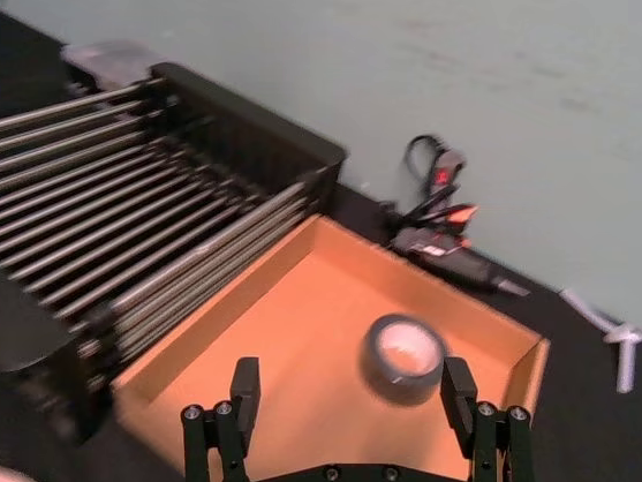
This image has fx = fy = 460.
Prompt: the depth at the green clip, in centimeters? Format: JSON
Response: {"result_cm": null}

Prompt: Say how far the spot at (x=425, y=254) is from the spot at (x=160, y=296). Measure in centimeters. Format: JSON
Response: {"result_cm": 23.1}

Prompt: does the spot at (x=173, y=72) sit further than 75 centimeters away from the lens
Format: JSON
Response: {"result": false}

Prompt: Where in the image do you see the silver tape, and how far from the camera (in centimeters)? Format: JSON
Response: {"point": [402, 355], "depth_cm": 33.1}

